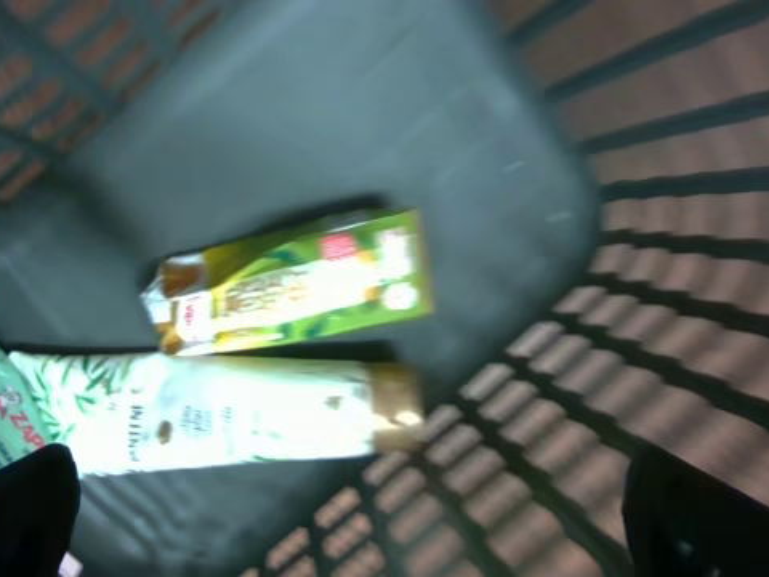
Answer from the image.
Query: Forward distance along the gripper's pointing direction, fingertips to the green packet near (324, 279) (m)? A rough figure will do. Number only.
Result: 0.16
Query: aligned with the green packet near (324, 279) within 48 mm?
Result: Yes
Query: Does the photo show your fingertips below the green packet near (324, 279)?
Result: Yes
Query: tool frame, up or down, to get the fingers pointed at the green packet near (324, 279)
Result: down
